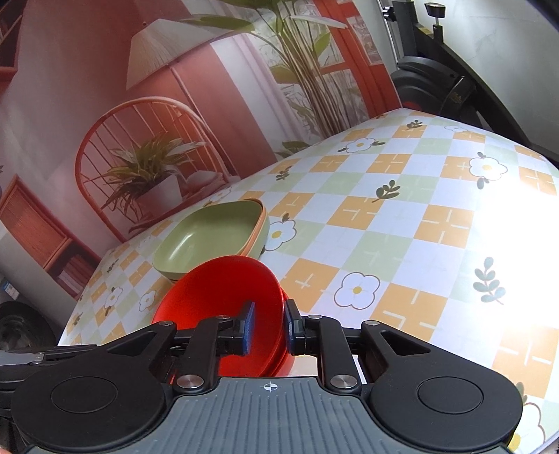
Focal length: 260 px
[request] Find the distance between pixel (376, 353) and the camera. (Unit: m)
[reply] approx. 0.071 m
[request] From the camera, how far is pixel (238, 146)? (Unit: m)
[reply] approx. 0.664 m
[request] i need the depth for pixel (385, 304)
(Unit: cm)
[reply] approx. 20.4 cm
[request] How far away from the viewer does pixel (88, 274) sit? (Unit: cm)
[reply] approx. 78.5 cm
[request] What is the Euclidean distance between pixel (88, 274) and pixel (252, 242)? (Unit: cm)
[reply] approx. 80.0 cm
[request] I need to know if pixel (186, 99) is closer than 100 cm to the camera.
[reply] yes
